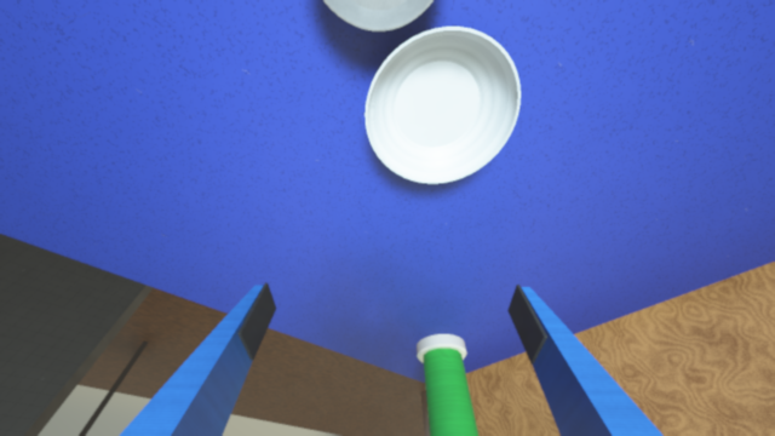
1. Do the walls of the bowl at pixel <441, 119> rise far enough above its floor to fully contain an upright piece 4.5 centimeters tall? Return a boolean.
False
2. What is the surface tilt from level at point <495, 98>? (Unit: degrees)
Approximately 40 deg
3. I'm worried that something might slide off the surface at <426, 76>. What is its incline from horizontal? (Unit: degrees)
Approximately 0 deg
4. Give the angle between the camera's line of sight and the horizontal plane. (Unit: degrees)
Approximately 50 deg
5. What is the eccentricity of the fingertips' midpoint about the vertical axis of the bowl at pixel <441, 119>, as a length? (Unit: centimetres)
Approximately 4.1 centimeters
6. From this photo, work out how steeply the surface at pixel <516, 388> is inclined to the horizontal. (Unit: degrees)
Approximately 90 deg
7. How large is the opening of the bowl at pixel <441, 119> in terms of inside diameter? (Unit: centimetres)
Approximately 11.1 centimeters
